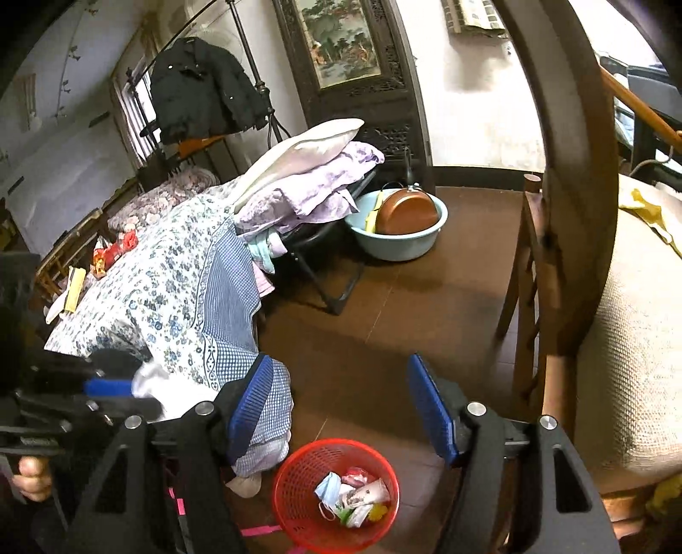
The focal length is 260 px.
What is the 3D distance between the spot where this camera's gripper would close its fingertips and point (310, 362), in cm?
64.7

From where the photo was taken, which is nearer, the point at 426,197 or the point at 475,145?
the point at 426,197

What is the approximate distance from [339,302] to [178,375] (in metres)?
0.612

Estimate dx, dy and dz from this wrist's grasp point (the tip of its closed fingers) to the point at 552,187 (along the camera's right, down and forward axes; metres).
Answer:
(0.227, -0.149, 0.072)

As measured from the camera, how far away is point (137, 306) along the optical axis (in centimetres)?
26.3

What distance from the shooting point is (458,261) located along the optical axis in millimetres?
890

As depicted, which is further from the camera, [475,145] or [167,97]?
[475,145]

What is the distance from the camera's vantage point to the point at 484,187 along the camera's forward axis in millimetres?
1240

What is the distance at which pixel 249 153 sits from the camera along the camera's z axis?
1554 mm

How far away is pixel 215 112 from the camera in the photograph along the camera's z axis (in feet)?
3.407

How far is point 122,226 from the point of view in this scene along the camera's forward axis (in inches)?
45.09

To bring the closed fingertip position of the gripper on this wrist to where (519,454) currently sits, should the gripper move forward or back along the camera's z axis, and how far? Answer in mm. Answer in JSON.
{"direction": "back", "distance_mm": 71}

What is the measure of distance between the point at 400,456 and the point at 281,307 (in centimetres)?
66.1

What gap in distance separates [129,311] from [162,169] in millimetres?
3175

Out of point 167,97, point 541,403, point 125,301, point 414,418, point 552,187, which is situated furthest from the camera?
point 167,97

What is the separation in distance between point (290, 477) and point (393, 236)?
724 millimetres

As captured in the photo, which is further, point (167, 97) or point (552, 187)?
point (167, 97)

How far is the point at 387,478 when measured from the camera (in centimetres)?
35.3

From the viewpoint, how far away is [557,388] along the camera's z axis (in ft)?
0.474

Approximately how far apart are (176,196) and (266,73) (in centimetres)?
96.0

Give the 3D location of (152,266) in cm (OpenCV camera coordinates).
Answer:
(-29.1, -3.7, 32.7)

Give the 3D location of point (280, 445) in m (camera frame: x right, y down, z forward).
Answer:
(-0.125, 0.312, 0.455)

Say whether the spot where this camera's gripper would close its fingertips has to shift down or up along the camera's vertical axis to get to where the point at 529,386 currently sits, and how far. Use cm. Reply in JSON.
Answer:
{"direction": "down", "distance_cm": 8.0}

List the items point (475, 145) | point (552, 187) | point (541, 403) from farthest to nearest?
1. point (475, 145)
2. point (552, 187)
3. point (541, 403)

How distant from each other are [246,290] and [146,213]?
3.908 ft

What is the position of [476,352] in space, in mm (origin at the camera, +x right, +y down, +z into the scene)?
(359, 164, 623)

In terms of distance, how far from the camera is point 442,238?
3.298 feet
